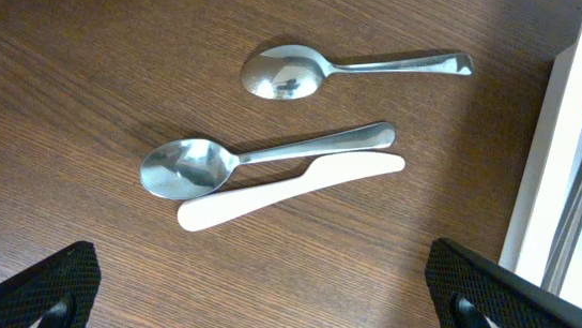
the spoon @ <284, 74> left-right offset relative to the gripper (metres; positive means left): -0.014
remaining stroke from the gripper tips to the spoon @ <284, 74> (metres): 0.188
